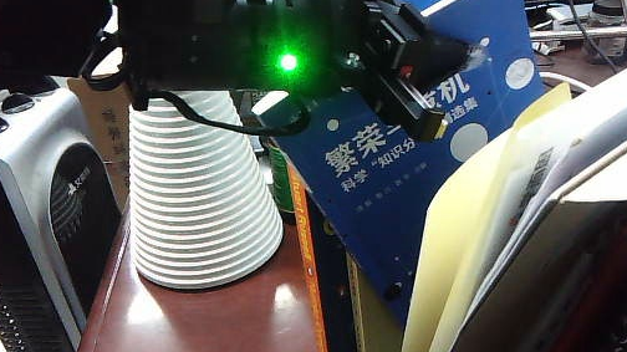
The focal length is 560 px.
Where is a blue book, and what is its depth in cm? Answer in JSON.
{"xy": [372, 179], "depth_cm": 34.4}
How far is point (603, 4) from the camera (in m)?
1.047
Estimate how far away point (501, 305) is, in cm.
23.7
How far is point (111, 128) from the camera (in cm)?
100.2
